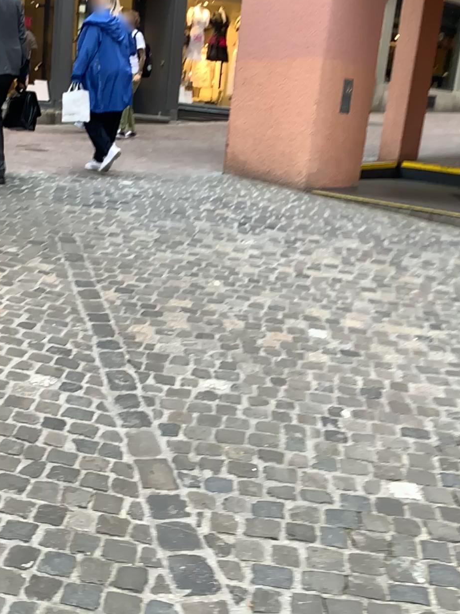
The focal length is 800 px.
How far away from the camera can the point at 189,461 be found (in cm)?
267

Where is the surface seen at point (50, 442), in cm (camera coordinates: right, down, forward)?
(-60, 45, 264)

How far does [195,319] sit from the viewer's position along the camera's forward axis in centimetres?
392

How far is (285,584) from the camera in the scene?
214 centimetres

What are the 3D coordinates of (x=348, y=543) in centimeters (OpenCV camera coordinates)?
(34, 68, 233)

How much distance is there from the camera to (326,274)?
15.9ft

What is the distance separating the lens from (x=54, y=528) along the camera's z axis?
7.27ft

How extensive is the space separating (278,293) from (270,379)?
1.16 meters

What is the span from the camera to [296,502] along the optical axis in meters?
2.51

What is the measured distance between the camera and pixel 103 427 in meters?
2.80

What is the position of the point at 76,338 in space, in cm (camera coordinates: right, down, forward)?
(-68, 14, 352)

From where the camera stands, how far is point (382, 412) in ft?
10.3

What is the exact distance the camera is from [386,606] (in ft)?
6.85
